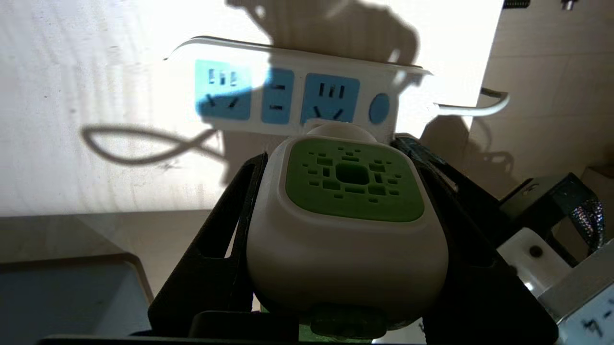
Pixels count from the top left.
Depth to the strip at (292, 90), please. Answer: roughly 18.7 cm
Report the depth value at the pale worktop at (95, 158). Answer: roughly 22.7 cm
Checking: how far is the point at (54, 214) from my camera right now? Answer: roughly 24.9 cm
